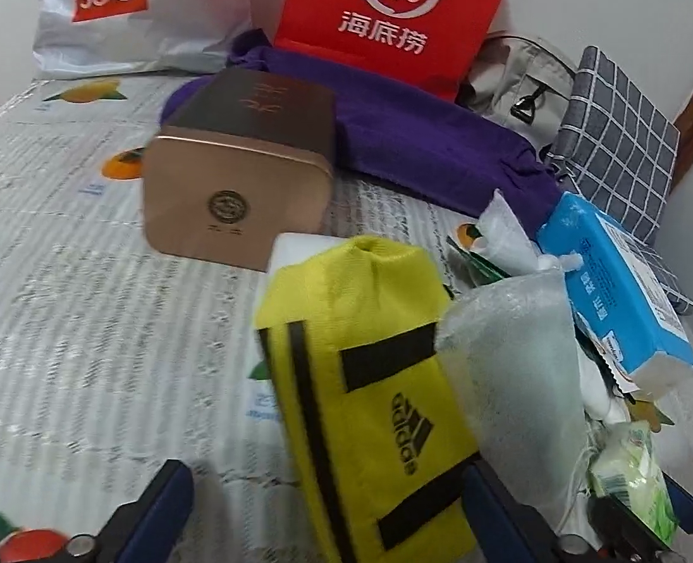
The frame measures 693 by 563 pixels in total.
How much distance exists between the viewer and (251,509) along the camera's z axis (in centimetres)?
10.7

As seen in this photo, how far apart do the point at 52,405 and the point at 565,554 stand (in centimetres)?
16.2

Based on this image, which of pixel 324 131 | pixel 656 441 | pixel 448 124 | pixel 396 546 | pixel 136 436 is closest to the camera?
pixel 396 546

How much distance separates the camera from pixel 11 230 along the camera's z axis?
0.504 feet

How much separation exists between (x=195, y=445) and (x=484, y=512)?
95 millimetres

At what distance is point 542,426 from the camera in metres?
0.141

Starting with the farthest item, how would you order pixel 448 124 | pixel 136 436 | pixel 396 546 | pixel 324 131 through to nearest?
pixel 448 124 > pixel 324 131 > pixel 136 436 > pixel 396 546

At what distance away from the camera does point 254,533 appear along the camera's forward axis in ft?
0.334

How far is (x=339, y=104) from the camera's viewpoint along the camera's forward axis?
1.217 ft

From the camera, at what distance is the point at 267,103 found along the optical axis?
7.07 inches

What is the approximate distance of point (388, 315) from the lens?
10.9 centimetres

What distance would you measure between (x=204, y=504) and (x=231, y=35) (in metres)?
0.434

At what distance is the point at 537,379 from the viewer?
0.476 ft

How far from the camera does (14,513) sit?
74mm

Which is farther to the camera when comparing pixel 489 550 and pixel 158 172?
pixel 158 172

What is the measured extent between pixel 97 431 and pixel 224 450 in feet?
0.154

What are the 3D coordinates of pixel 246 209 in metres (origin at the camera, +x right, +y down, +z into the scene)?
(-0.042, -0.032, 0.160)

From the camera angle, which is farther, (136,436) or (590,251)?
(590,251)

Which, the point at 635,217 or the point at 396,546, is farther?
the point at 635,217

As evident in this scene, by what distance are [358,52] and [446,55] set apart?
0.101 metres

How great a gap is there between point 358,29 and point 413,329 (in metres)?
0.399

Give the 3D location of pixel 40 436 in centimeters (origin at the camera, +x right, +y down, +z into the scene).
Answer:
(-10.7, 4.8, 9.6)

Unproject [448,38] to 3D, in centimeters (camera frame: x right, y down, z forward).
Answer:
(11.8, -29.0, 37.9)
